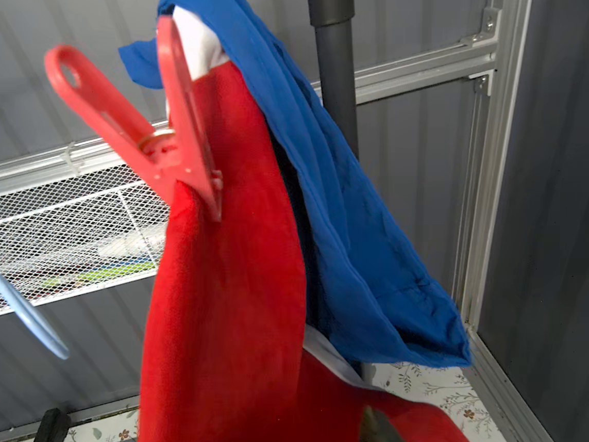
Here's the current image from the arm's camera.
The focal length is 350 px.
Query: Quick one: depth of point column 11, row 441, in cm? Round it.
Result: About 63 cm.
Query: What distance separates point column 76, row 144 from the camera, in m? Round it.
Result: About 0.42 m.
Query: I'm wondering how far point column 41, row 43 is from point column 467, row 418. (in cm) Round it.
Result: Just about 74 cm.
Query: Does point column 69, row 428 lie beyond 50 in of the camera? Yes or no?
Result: No
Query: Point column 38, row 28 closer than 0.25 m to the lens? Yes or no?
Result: No
